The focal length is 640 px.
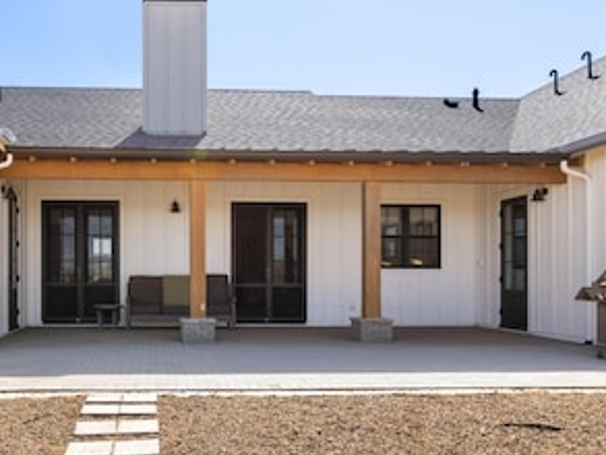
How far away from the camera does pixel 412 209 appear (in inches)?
496

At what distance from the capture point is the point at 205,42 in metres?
11.7

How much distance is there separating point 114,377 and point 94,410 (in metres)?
1.34

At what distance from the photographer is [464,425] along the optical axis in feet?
16.9

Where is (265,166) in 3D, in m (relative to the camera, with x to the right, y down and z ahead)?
(-0.58, -0.89, 9.51)

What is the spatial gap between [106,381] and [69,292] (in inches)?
213

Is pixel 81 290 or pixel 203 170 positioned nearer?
pixel 203 170

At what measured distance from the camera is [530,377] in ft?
23.8

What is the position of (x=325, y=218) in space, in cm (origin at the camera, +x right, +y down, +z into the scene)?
(35, -17, 1205)

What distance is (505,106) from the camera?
1442 cm

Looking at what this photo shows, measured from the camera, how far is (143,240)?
37.0 ft

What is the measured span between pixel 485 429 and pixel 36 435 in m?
3.26

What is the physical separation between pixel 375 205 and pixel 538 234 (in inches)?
123

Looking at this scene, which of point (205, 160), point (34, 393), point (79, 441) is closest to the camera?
point (79, 441)

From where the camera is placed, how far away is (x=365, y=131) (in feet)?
39.3

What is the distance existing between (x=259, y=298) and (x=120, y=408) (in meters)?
6.79

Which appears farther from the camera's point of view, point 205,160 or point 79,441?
point 205,160

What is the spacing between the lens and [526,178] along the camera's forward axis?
10.6 meters

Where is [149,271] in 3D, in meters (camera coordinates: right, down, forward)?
(-2.76, 0.80, 11.27)

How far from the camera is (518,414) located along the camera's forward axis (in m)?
5.57

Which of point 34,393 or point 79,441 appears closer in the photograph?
point 79,441

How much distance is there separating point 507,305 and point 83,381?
8550 millimetres

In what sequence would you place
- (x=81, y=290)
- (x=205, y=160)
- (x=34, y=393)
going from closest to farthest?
(x=34, y=393), (x=205, y=160), (x=81, y=290)
